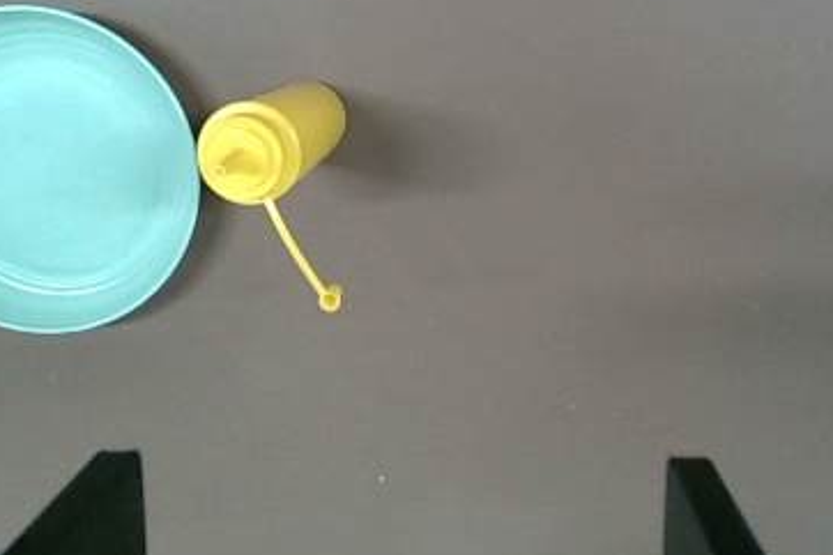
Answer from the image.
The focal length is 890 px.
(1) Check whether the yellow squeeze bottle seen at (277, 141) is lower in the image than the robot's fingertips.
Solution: no
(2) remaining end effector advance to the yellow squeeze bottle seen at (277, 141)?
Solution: roughly 9.2 in
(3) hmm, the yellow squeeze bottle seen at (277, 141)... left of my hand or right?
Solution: left
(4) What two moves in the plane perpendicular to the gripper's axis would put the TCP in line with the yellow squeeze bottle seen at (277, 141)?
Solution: left by 2.8 in; up by 1.5 in
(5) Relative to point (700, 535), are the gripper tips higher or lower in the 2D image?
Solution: higher
